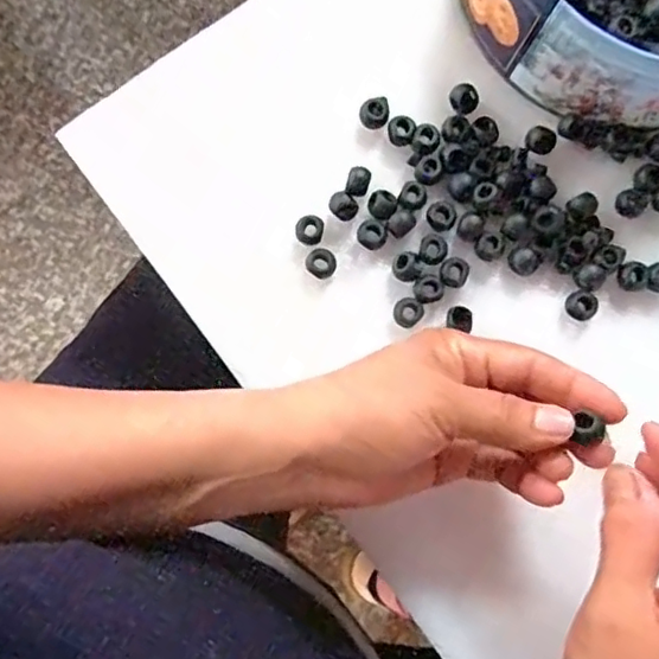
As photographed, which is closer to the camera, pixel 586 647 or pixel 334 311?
pixel 586 647

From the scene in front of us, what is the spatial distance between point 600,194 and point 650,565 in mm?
193

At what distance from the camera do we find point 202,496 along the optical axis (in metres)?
0.278

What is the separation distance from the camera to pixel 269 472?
0.269m

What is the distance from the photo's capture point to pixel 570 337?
347mm

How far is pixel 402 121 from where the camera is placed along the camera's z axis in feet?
1.155

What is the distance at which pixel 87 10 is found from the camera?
0.927 meters

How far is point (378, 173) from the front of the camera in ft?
1.166

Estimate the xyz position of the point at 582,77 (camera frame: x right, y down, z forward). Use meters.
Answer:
(0.124, -0.123, 0.322)

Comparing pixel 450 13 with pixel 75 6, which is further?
pixel 75 6

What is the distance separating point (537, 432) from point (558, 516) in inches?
3.78

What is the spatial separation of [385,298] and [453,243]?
0.046m

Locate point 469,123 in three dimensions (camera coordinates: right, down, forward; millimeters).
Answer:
(75, -110, 352)

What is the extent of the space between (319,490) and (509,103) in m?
0.227

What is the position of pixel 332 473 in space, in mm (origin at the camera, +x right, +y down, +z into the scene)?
(1, 60, 273)

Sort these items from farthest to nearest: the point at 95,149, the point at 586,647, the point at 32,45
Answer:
the point at 32,45 > the point at 95,149 > the point at 586,647

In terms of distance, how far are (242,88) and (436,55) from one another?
4.27 inches

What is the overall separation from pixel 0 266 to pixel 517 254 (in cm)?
74.9

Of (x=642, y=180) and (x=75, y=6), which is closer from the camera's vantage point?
(x=642, y=180)

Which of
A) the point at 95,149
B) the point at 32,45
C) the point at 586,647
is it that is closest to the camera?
the point at 586,647

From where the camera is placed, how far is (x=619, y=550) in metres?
0.247

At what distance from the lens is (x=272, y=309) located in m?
0.350

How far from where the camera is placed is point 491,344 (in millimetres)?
288
